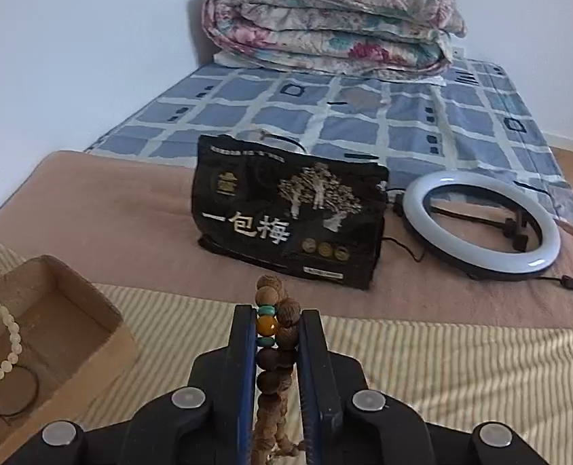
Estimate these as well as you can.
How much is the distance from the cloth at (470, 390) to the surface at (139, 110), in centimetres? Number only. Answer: 95.0
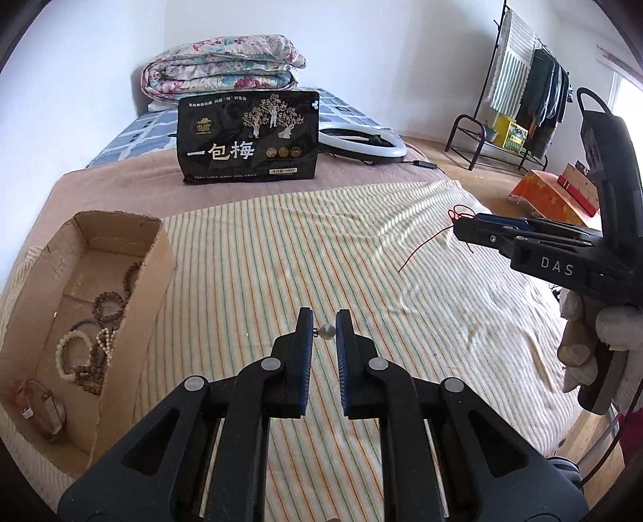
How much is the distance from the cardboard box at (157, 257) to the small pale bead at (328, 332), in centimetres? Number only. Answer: 17.0
